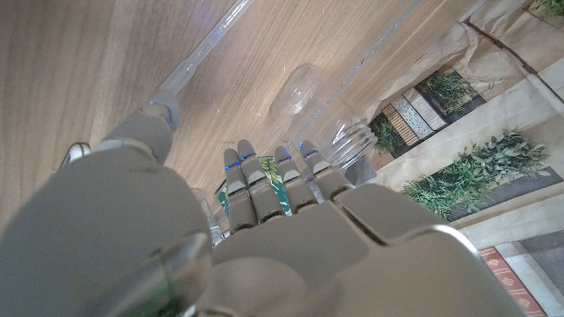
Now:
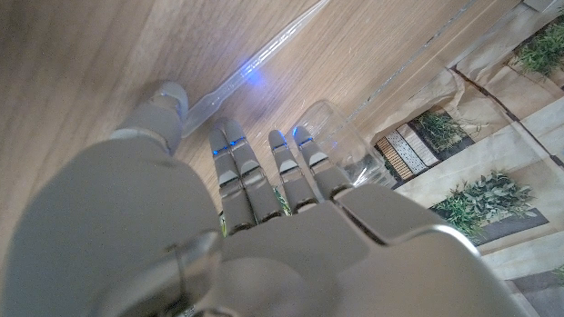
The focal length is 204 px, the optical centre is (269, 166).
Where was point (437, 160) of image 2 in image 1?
[444, 123]
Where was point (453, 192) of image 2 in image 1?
[461, 155]
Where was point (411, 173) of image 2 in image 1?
[417, 138]
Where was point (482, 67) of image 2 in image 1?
[499, 16]
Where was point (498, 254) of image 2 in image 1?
[507, 216]
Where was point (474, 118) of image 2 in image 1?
[486, 75]
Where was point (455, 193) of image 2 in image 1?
[462, 156]
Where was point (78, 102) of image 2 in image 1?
[75, 71]
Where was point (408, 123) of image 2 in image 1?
[415, 86]
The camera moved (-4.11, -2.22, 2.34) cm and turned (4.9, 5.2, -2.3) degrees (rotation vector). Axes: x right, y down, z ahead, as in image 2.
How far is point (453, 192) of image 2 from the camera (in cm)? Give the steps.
In image 1: (461, 155)
Lens distortion: small
Without the rotation = (461, 155) rotated by (-4.9, -5.2, 2.3) degrees = (429, 179)
Parallax in x = 429 - 453 = -24 px
Pixels from centre = 429 - 269 = 160 px
Depth = (focal length * move right - pixels from centre * move ahead) / parallax = (204 * (-4.11) - 160 * 2.34) / (-24) = (-838.44 - 374.4) / (-24) = -1212.84 / (-24) = 50.5 cm
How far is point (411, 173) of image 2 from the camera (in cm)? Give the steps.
In image 1: (417, 138)
Lens distortion: small
Without the rotation = (417, 138) rotated by (-4.9, -5.2, 2.3) degrees = (390, 162)
Parallax in x = 390 - 411 = -21 px
Pixels from centre = 390 - 269 = 121 px
Depth = (focal length * move right - pixels from centre * move ahead) / parallax = (204 * (-4.11) - 121 * 2.34) / (-21) = (-838.44 - 283.14) / (-21) = -1121.58 / (-21) = 53.4 cm
